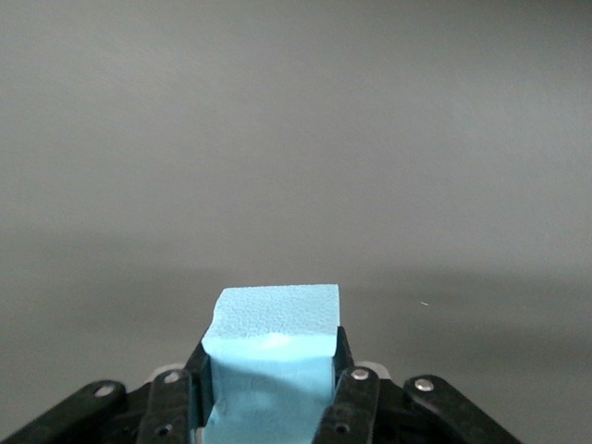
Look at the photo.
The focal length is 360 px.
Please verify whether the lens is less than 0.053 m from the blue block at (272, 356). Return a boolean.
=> false
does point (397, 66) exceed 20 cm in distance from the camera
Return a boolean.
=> true
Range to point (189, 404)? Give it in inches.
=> around 4.0 in
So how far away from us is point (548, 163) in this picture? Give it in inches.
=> around 14.2 in
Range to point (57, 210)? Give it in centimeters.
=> around 38.2 cm
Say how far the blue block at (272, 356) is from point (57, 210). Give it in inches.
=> around 14.3 in
